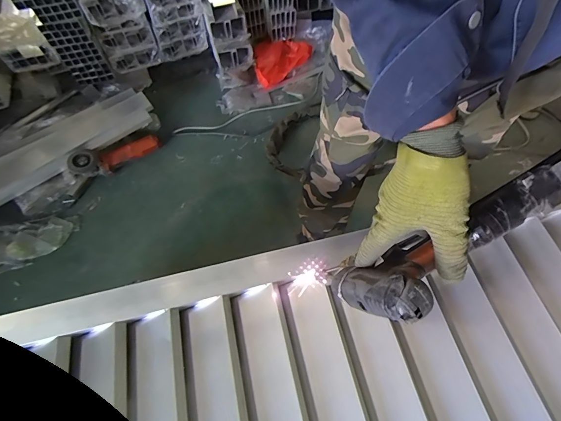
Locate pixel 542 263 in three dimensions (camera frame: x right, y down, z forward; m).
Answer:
(0.455, 0.093, 0.555)

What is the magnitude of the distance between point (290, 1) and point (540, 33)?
3.697 feet

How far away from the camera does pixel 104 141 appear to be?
1.173 meters

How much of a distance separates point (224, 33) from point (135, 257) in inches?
32.41

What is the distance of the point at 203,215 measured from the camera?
1.137 meters

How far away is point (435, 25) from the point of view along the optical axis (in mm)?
272

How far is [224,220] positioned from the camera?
1118mm

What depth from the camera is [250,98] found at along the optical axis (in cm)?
135.8

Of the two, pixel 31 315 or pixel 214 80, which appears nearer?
pixel 31 315

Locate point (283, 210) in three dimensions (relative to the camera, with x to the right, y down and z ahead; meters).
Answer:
(0.013, -0.001, 1.101)

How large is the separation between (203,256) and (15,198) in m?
0.649

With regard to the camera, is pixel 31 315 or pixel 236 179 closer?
pixel 31 315

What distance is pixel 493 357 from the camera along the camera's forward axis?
457 mm

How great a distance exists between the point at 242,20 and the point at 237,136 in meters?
0.406

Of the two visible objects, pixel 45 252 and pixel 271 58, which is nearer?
pixel 45 252

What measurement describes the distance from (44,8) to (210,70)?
0.559m

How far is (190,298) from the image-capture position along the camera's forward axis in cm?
51.5

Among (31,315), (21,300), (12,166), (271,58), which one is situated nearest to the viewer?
(31,315)

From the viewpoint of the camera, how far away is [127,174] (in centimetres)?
121.1

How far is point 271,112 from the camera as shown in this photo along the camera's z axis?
4.324 ft

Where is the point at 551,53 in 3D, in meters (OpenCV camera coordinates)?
(0.340, -0.197, 0.399)

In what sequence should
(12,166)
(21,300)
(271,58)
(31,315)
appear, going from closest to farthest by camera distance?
1. (31,315)
2. (21,300)
3. (12,166)
4. (271,58)

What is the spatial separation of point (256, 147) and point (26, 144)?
753 mm
